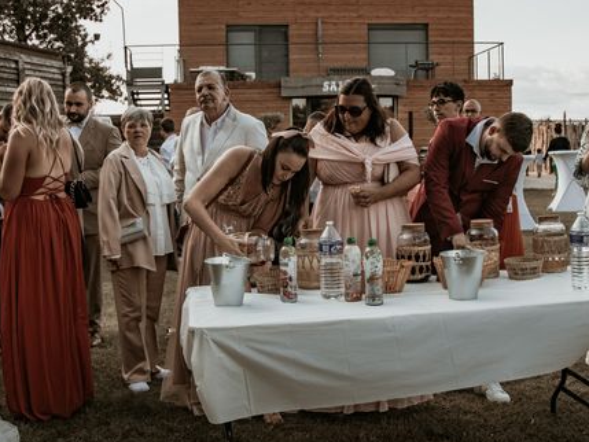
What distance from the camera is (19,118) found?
4.07 metres

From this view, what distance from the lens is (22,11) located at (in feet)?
88.2

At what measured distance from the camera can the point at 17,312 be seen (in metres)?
4.17

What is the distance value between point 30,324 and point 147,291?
37.0 inches

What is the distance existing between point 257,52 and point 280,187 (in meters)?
20.9

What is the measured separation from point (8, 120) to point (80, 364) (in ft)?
5.20

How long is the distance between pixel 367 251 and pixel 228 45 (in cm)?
2083

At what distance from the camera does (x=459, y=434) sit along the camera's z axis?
12.6ft

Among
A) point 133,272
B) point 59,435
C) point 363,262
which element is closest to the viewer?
point 363,262

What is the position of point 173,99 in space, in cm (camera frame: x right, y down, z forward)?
(-354, -356, 2118)

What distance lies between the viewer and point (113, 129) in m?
5.59

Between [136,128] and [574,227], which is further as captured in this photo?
[136,128]

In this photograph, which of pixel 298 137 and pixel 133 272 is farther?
pixel 133 272

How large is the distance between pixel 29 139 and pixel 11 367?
1.34 meters

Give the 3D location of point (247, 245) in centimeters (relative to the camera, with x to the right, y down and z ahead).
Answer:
(-22, 11, 342)

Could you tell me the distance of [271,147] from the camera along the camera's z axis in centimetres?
353

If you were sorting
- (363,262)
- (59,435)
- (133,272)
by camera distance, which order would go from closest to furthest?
(363,262), (59,435), (133,272)

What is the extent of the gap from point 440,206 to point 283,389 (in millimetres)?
1401

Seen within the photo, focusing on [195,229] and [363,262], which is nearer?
[363,262]

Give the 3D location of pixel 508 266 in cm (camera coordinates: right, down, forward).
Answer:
(107, 23, 362)

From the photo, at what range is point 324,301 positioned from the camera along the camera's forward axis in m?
3.24

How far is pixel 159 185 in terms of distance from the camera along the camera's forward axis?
485cm

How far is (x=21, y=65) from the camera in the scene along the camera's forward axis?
632 inches
